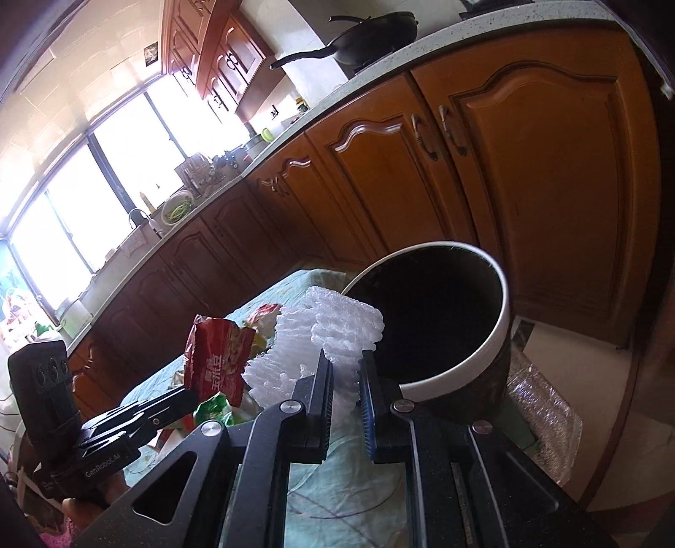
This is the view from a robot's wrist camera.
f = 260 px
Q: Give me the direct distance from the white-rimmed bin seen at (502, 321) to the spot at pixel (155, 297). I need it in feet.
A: Roughly 5.7 feet.
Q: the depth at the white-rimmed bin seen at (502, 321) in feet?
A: About 0.6 feet.
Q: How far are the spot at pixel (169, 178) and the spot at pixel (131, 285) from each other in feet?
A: roughly 3.3 feet
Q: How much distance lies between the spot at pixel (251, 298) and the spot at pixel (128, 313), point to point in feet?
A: I'd say 2.8 feet.
